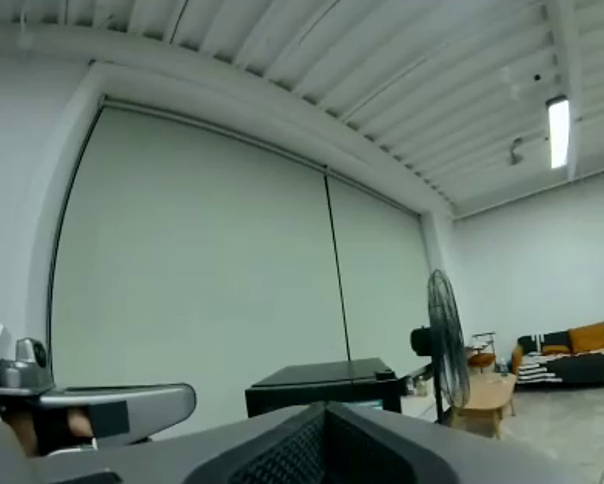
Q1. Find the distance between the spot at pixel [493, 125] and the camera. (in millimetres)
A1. 1891 millimetres

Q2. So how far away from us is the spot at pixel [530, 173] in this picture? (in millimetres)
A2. 2413 millimetres

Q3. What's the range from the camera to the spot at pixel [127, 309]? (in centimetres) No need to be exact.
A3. 95 centimetres

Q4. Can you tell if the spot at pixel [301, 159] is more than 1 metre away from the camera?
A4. Yes

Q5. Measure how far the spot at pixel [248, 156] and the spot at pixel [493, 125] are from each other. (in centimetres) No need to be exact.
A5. 238 centimetres

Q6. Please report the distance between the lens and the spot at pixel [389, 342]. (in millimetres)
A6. 1872 millimetres

